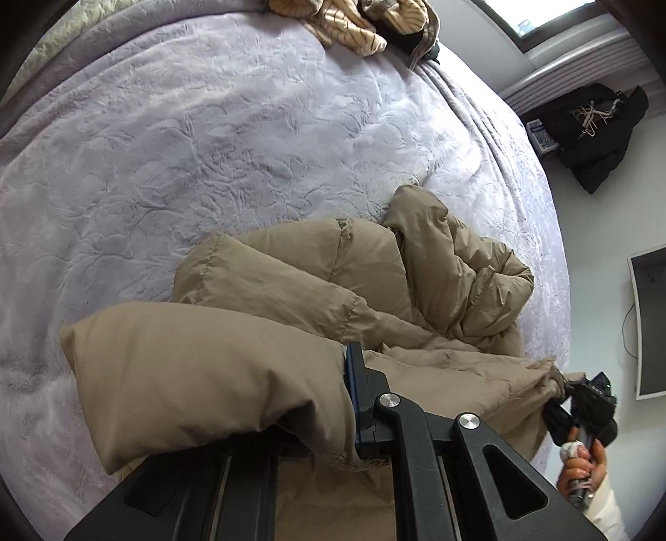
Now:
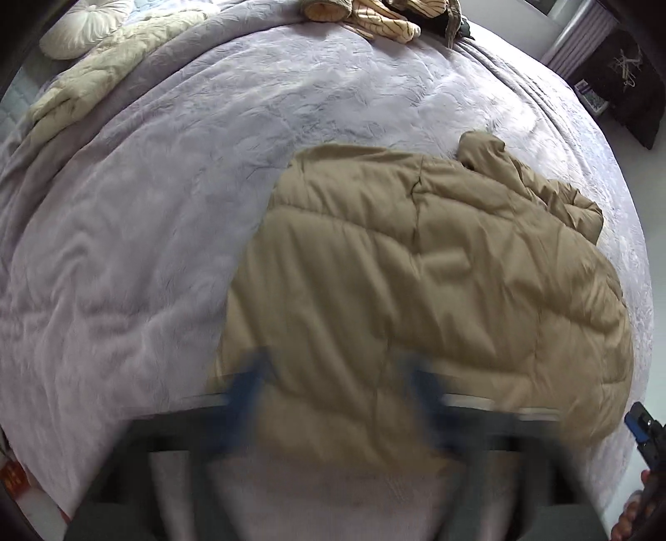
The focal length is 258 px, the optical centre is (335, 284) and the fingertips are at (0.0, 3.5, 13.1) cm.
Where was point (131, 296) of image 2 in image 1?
[30, 354]
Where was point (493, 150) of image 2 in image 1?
[433, 218]
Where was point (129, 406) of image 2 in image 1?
[52, 469]
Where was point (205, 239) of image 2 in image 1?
[92, 300]
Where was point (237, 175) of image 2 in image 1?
[128, 218]
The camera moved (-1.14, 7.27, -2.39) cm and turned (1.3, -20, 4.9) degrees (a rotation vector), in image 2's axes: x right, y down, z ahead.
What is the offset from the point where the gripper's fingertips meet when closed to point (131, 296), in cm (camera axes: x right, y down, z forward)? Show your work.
Match in image 1: (30, 354)
Lens distortion: too large to triangulate
Depth by eye ≈ 19.5 cm
Right of the camera ≈ -20.0 cm
Down from the camera ≈ 1.2 cm
Offset = (right, down, depth) − fingertips = (-20.0, 1.2, 19.5) − (0.0, 3.5, 13.1) = (-20.0, -2.3, 6.4) cm
If I closed now, would that point be between the fingertips? no
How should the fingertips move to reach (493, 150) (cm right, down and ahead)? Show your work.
Match in image 1: (433, 218)
Lens distortion: too large to triangulate
Depth by eye ≈ 20.5 cm
Right of the camera ≈ 16.5 cm
Down from the camera ≈ -14.0 cm
Offset = (right, down, depth) − fingertips = (16.5, -14.0, 20.5) − (0.0, 3.5, 13.1) = (16.5, -17.5, 7.4) cm
If I closed now, would that point be between the fingertips? no
